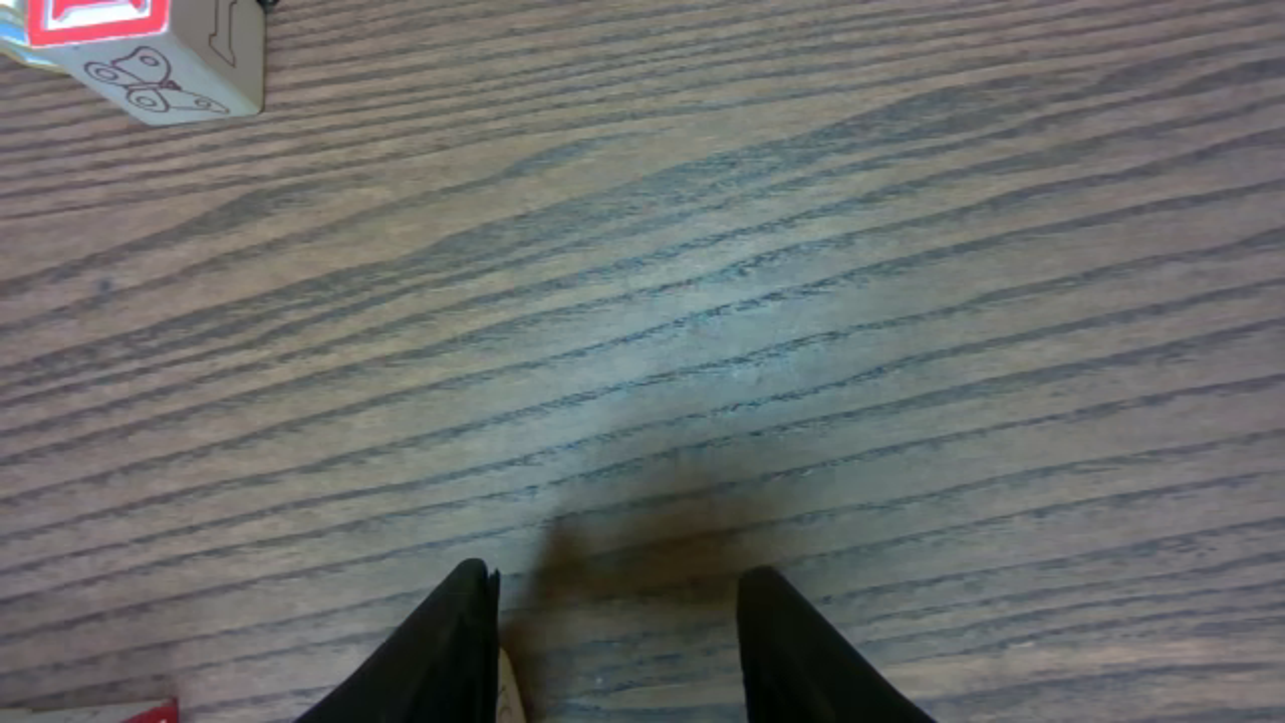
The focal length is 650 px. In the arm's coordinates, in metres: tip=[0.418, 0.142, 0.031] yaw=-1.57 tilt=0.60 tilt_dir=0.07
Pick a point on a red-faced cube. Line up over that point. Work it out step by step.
Red-faced cube: pixel (167, 53)
Spot straight below the gripper: (645, 562)
Error right in the picture ≈ -0.099 m
Error up in the picture ≈ 0.102 m
Picture right, in the arm's axes = (cos(yaw), sin(yaw)) = (cos(-1.57), sin(-1.57)) = (0.001, -1.000)
Picture up, in the arm's axes = (-sin(yaw), cos(yaw)) = (1.000, 0.001)
Move = error right * picture right + error up * picture up = -0.099 * (0.001, -1.000) + 0.102 * (1.000, 0.001) = (0.102, 0.099) m
New position = tip + move = (0.418, 0.142) + (0.102, 0.099) = (0.520, 0.241) m
Distance to move = sqrt(0.102^2 + 0.099^2) = 0.142 m
Lined up before moving (within 0.02 m)? 0.142 >= 0.02, so no
